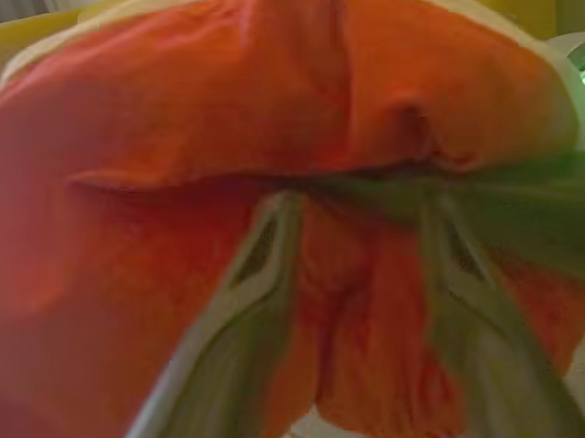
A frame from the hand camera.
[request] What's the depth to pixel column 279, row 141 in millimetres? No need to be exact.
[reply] 112 millimeters
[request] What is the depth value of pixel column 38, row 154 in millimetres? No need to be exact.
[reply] 121 millimeters
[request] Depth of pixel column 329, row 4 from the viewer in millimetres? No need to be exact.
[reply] 106 millimeters
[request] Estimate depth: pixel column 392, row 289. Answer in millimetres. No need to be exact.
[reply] 120 millimeters
